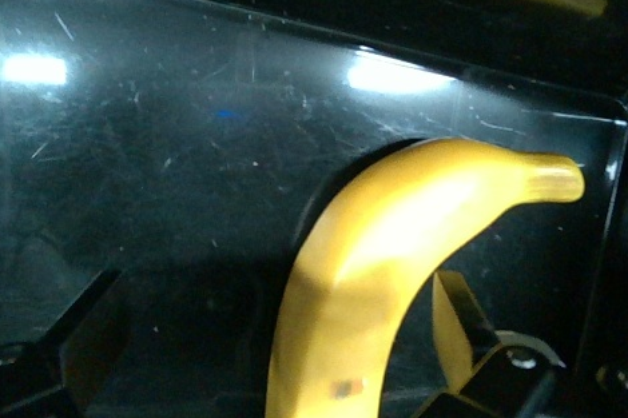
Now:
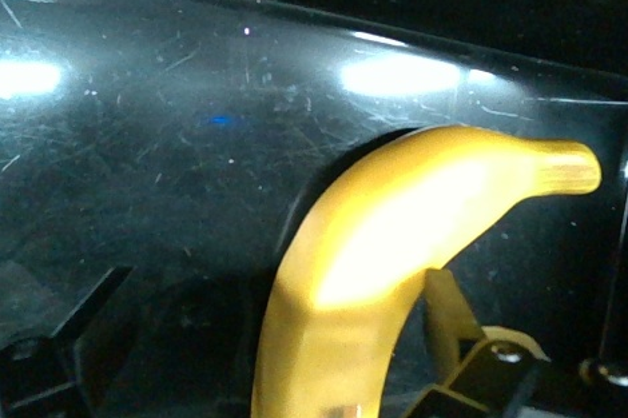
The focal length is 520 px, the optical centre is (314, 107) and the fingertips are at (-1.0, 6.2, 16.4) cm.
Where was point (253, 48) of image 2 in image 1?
[277, 63]
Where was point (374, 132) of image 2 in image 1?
[383, 141]
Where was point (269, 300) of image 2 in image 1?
[285, 292]
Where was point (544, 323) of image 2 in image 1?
[533, 320]
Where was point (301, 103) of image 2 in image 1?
[319, 114]
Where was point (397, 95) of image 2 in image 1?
[405, 108]
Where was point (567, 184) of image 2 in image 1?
[554, 193]
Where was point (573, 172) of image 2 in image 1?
[560, 183]
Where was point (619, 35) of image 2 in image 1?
[603, 64]
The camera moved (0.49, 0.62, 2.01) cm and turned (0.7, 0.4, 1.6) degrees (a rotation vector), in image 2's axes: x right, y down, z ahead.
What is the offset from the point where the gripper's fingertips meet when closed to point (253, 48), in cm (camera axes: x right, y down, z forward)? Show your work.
Same point in image 1: (277, 63)
Lens distortion: small
Without the rotation = (277, 63) rotated by (-0.7, -0.4, -1.6) degrees = (272, 70)
Parallax in y = 70 - 48 = 22 px
Pixels from centre = 70 - 107 = -37 px
Depth = (focal length × move down - pixels from centre × move ahead) / parallax = (520 × 0.62 - (-37) × 2.01) / 22 = (322.4 - (-74.37)) / 22 = 396.77 / 22 = 18.0 cm
Right of the camera = (x - centre x) × depth / focal length = (253 - 314) × 18.0 / 520 = -2.1 cm
Down from the camera = (y - centre y) × depth / focal length = (48 - 107) × 18.0 / 520 = -2.0 cm
From the fingertips = (right, down, depth) - fingertips = (-2.1, -2.0, 18.0) - (-1.0, 6.2, 16.4) = (-1.1, -8.2, 1.6) cm
Between the fingers? no
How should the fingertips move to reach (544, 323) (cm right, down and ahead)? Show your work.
Same point in image 1: (533, 320)
Lens distortion: small
Without the rotation = (533, 320) rotated by (-0.7, -0.4, -1.6) degrees = (536, 321)
Parallax in x = 536 - 544 = -8 px, too small to triangulate
Estimated depth ≈ 18.6 cm
Right of the camera = (x - centre x) × depth / focal length = (544 - 314) × 18.6 / 520 = 8.2 cm
Down from the camera = (y - centre y) × depth / focal length = (323 - 107) × 18.6 / 520 = 7.7 cm
From the fingertips = (right, down, depth) - fingertips = (8.2, 7.7, 18.6) - (-1.0, 6.2, 16.4) = (9.2, 1.5, 2.2) cm
Between the fingers? no
